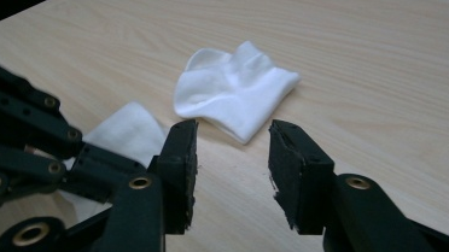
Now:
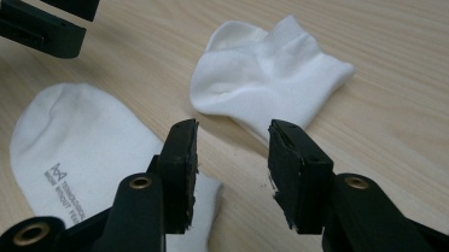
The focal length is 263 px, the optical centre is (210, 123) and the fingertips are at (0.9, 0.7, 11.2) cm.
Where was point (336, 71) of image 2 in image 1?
[285, 79]
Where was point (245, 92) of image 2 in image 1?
[217, 100]
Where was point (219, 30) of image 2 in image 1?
[194, 56]
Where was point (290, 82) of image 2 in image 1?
[251, 90]
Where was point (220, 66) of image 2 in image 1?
[196, 81]
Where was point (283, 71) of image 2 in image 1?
[245, 82]
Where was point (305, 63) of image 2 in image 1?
[263, 75]
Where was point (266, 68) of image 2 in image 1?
[232, 81]
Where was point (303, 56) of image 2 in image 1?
[260, 70]
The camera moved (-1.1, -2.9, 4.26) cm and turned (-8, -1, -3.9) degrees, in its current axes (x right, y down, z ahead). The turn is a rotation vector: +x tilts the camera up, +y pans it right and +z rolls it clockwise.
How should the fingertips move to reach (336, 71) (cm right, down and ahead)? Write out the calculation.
Match in image 1: (285, 79)
Lens distortion: small
With the camera's turn undone = (285, 79) rotated by (8, 1, 3.9) degrees = (297, 45)
Disparity in x = 297 − 336 = -39 px
Pixels from centre = 297 − 210 = 87 px
Depth = (focal length × move right − pixels from centre × move ahead) / disparity = (263 × (-1.1) − 87 × 4.26) / (-39) = (-289.3 − 370.62) / (-39) = -659.92 / (-39) = 16.9 cm
Right of the camera = (x − centre x) × depth / focal length = (336 − 210) × 16.9 / 263 = 8.1 cm
Down from the camera = (y − centre y) × depth / focal length = (71 − 123) × 16.9 / 263 = -3.3 cm
Offset = (right, down, depth) − fingertips = (8.1, -3.3, 16.9) − (0.9, 0.7, 11.2) = (7.2, -4.0, 5.7) cm
Between the fingers? no
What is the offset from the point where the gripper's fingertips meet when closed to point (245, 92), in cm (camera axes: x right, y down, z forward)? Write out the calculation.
Match in image 1: (217, 100)
Lens distortion: small
With the camera's turn undone = (217, 100) rotated by (8, 1, 3.9) degrees = (225, 63)
Disparity in y = 63 − 92 = -29 px
Pixels from centre = 63 − 123 = -60 px
Depth = (focal length × move down − pixels from centre × move ahead) / disparity = (263 × (-2.9) − (-60) × 4.26) / (-29) = (-762.7 − (-255.6)) / (-29) = -507.1 / (-29) = 17.5 cm
Right of the camera = (x − centre x) × depth / focal length = (245 − 210) × 17.5 / 263 = 2.3 cm
Down from the camera = (y − centre y) × depth / focal length = (92 − 123) × 17.5 / 263 = -2.1 cm
Offset = (right, down, depth) − fingertips = (2.3, -2.1, 17.5) − (0.9, 0.7, 11.2) = (1.4, -2.8, 6.3) cm
Between the fingers? no
